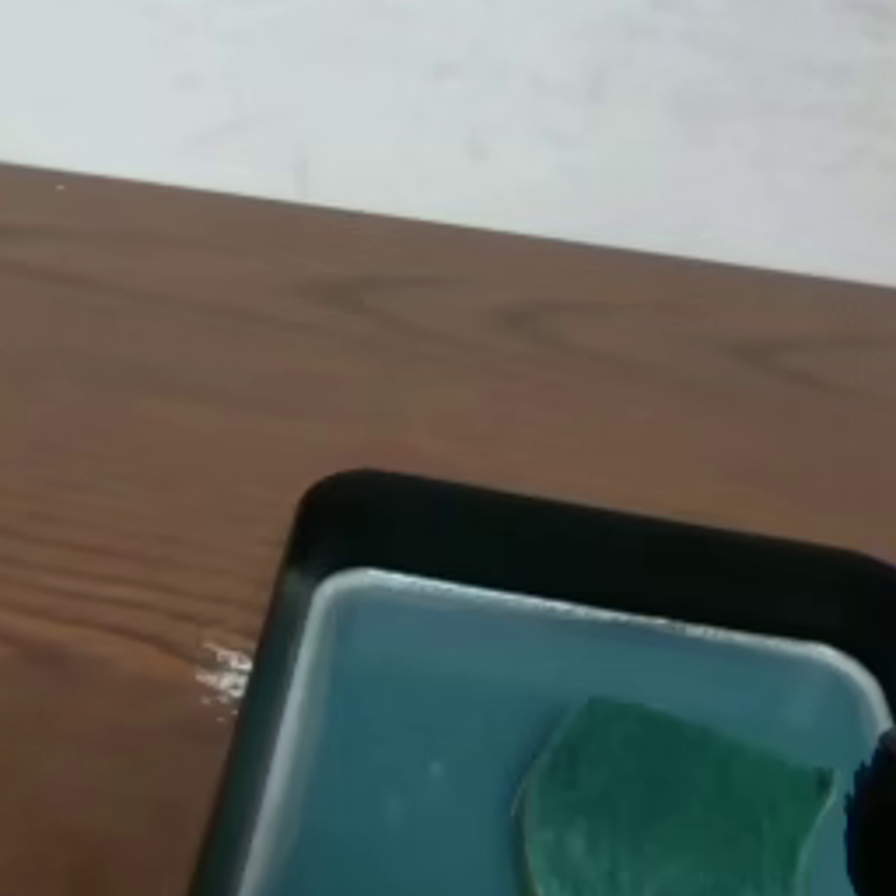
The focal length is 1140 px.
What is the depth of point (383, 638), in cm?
33.3
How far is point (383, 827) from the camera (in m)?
0.28
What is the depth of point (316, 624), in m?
0.33
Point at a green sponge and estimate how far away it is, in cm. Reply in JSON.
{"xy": [670, 817], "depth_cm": 26.1}
